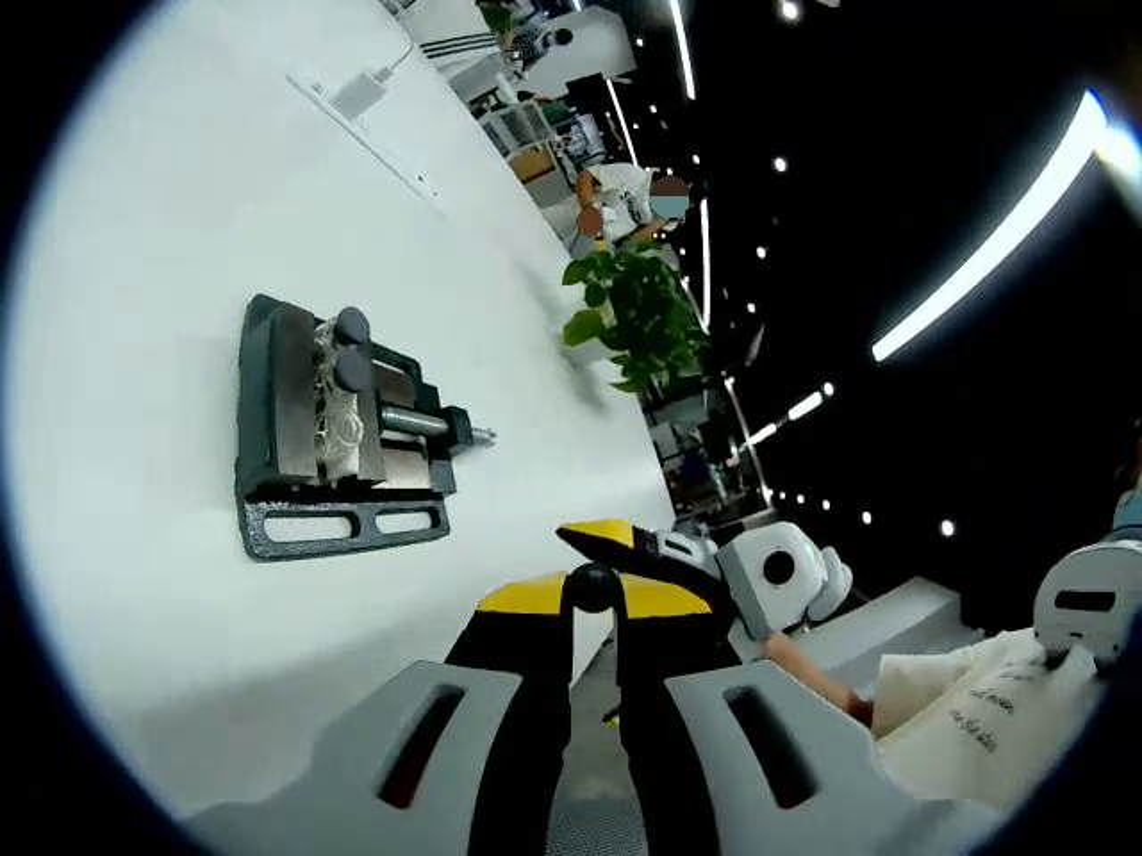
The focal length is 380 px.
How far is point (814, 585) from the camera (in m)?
0.19
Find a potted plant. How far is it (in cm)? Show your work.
Position in the image: (639, 316)
Edges: (596, 253), (654, 381)
Size in pixels = sqrt((654 - 596)^2 + (381 - 253)^2) = 141 px
Actual size: about 29.1 cm
Distance from the camera = focal length * actual size / size in pixels = 380 * 29.1 / 141 = 78.4 cm
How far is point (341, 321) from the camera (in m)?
0.13
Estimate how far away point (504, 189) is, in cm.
79.2
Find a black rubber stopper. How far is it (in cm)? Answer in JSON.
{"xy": [350, 329], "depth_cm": 13.8}
